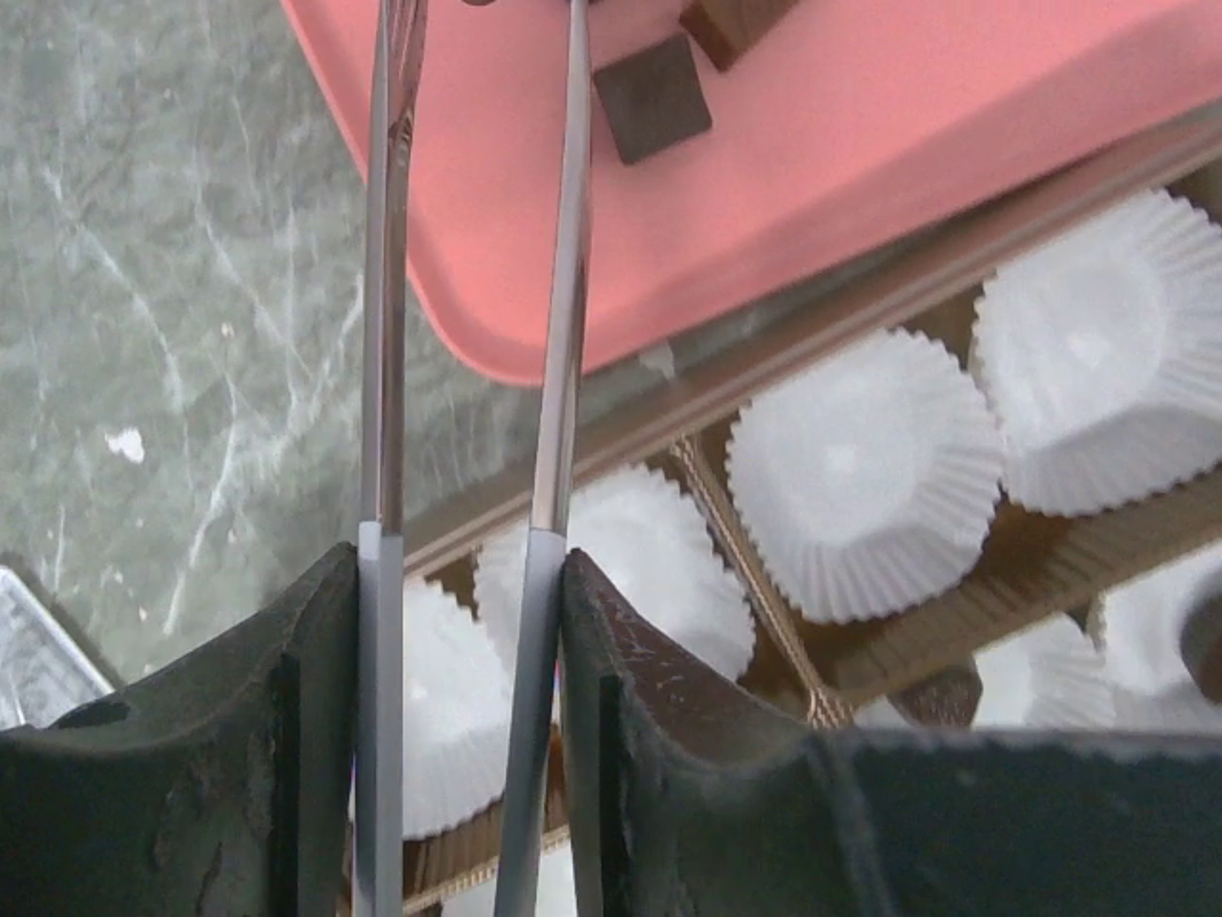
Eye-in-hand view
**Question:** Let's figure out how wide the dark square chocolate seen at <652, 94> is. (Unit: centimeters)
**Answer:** 2.6 centimeters

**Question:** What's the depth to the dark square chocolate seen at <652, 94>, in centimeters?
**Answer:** 22.3 centimeters

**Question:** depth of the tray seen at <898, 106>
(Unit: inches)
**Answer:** 9.3 inches

